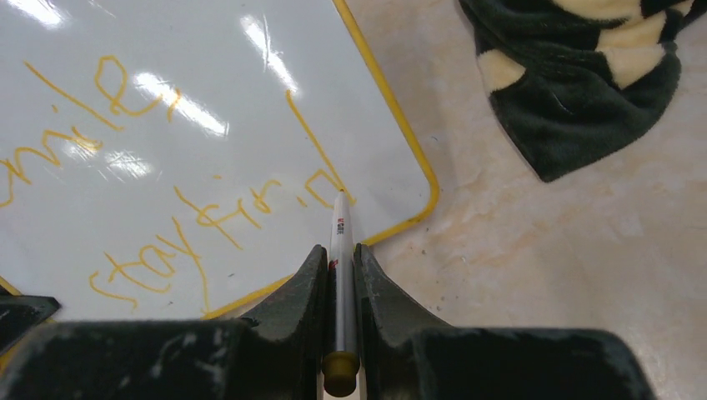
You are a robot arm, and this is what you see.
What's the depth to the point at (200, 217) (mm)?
Around 263mm.
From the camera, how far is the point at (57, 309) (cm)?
30.8cm, roughly.
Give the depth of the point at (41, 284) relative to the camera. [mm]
Close to 296mm.
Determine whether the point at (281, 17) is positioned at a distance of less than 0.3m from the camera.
Yes.
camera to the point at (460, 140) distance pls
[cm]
I'd say 30.1cm.
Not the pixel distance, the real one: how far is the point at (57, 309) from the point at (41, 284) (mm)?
They're about 27mm apart.
